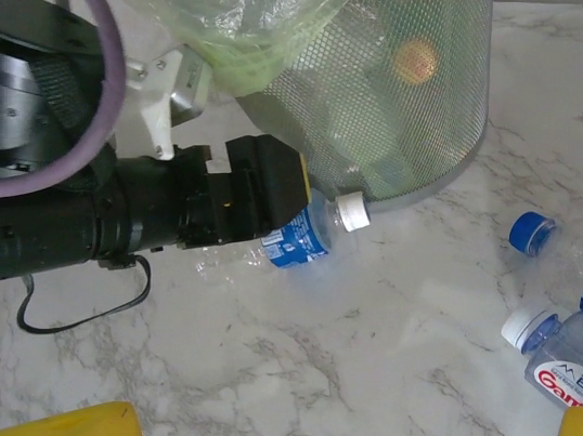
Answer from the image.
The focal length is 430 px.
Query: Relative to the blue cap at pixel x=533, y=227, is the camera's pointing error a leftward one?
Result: Yes.
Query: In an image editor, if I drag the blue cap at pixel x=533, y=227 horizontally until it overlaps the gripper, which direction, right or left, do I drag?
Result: Left.
